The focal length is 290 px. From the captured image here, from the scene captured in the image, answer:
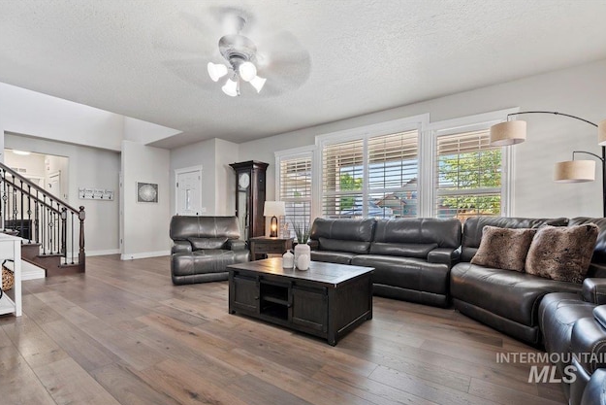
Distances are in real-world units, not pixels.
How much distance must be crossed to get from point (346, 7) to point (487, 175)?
2.77 m

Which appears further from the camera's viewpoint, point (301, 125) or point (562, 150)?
point (301, 125)

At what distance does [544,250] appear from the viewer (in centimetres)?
244

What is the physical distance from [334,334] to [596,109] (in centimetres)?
364

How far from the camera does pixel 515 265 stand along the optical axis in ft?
8.69

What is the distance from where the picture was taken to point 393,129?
4.47 meters

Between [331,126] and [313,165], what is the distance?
0.76 meters

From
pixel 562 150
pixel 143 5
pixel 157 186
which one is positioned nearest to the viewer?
pixel 143 5

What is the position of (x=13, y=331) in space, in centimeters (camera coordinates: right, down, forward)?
(-241, 107, 242)

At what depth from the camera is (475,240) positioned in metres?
3.33

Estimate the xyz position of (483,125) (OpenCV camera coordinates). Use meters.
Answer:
(2.33, -0.99, 3.72)

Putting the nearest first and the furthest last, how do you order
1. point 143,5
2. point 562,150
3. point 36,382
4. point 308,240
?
point 36,382, point 143,5, point 562,150, point 308,240

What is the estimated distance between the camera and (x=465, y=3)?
220 centimetres

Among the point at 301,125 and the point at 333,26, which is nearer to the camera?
the point at 333,26

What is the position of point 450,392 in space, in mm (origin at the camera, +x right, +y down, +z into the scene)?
(822, 1059, 1597)

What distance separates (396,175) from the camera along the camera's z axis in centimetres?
445

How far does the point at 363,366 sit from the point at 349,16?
8.60 ft

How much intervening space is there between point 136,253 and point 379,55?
6.38 meters

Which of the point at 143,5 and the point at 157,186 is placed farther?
the point at 157,186

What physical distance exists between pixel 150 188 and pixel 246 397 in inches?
257

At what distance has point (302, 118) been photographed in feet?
16.1

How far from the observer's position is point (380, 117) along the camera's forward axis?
4.61 m

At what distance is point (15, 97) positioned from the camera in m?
5.51
